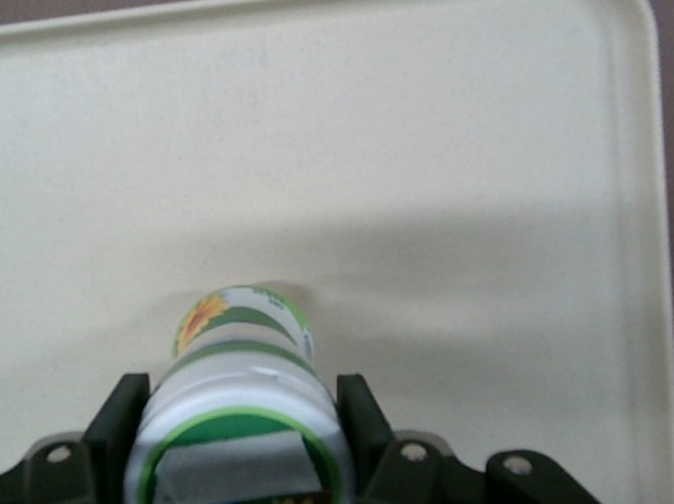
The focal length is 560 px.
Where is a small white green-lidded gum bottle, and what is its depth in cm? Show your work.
Position in the image: (240, 461)
Opposite edges: (143, 416), (337, 416)
Size in pixels = 337 − 143 = 194 px
Physical size ≈ 4.3 cm
Distance from the camera = focal length × physical size ÷ size in pixels = 560 × 4.3 ÷ 194 = 12.4 cm
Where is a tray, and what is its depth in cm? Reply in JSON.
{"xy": [421, 153], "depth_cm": 22.5}
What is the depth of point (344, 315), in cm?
23.1
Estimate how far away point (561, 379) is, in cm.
23.3
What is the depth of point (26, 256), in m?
0.23
